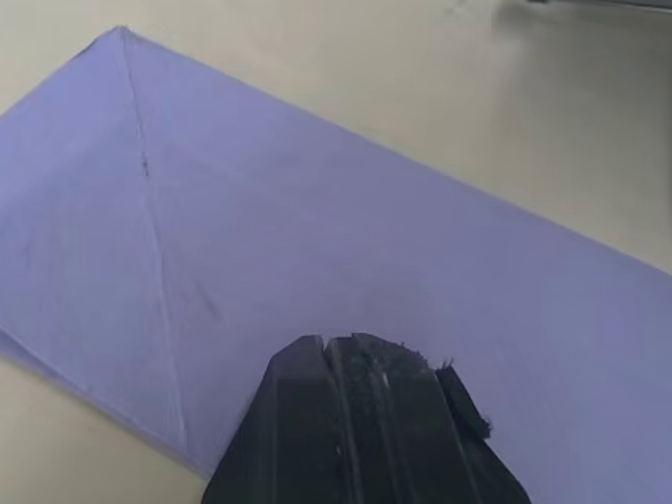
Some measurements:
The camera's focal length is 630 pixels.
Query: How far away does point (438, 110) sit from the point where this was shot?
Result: About 13.5 centimeters.
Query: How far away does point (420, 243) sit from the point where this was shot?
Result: About 11.7 centimeters.
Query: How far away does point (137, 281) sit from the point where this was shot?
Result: About 10.3 centimeters.
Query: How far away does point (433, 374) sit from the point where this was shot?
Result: About 7.5 centimeters.
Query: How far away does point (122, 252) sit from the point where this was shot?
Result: About 10.5 centimeters.
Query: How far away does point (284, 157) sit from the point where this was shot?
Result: About 12.6 centimeters.
